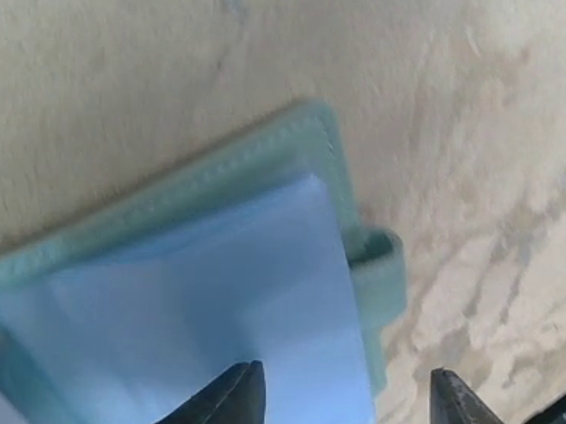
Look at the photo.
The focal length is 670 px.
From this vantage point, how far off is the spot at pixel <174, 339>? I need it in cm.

14

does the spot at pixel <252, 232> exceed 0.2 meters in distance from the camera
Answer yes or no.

No

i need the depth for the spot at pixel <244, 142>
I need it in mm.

138

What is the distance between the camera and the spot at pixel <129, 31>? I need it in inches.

5

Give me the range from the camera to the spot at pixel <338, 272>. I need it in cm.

15

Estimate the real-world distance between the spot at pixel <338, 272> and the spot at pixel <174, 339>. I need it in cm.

4

